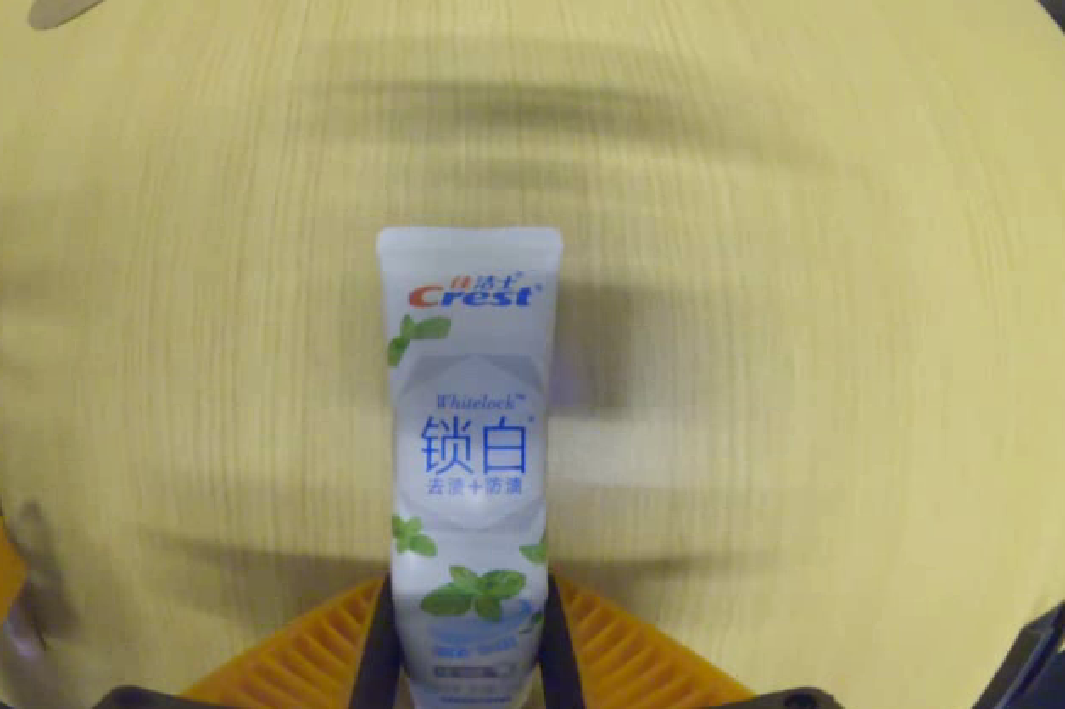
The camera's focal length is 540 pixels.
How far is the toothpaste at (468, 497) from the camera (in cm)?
11.6
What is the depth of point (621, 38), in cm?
15.5
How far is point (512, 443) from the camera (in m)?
0.110
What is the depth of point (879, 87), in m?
0.149
